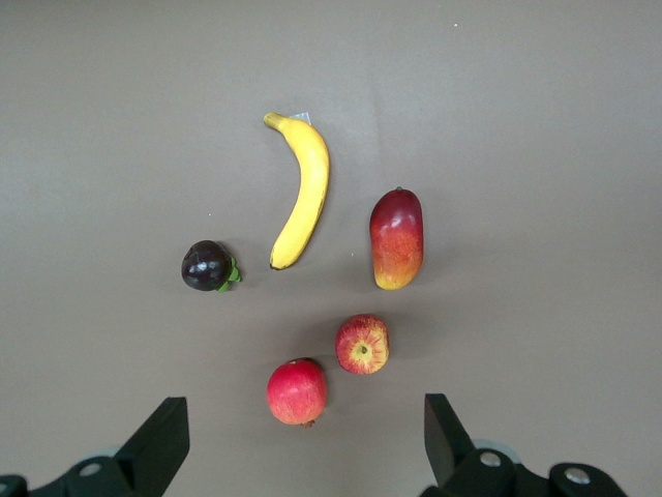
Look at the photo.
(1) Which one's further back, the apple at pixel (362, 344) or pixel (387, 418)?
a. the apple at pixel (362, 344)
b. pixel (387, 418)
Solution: b.
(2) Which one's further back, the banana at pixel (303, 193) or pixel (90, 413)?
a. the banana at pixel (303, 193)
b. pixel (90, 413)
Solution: b.
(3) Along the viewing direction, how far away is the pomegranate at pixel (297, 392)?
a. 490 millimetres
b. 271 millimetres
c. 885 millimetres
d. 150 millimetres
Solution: a.
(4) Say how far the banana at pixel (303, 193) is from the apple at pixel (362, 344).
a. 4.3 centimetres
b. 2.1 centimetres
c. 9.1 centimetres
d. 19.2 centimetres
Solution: d.
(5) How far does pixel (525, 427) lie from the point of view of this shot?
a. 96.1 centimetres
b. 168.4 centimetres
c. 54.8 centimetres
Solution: c.
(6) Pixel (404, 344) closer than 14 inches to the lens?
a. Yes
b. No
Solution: b.
